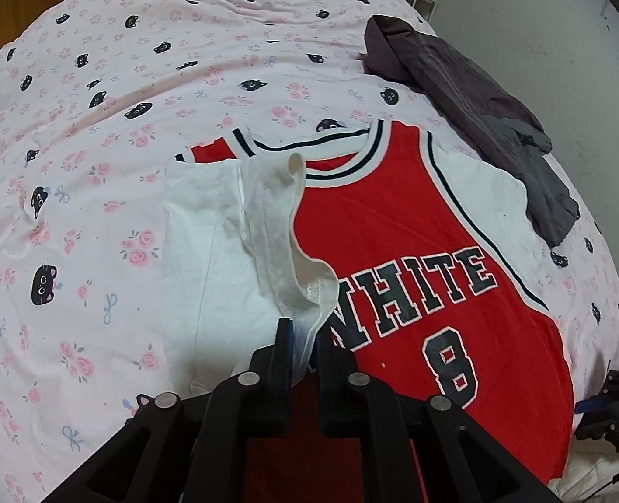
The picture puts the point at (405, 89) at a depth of 32.0 cm.
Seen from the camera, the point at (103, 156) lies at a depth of 17.4 cm.
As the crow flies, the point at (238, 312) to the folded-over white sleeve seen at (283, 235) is 4.5 cm.
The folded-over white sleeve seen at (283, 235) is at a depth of 13.1 cm.
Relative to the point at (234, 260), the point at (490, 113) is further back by 18.5 cm.
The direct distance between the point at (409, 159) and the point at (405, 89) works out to 19.4 cm.
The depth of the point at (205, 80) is 24.7 cm.
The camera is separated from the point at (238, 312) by 12.7 cm.
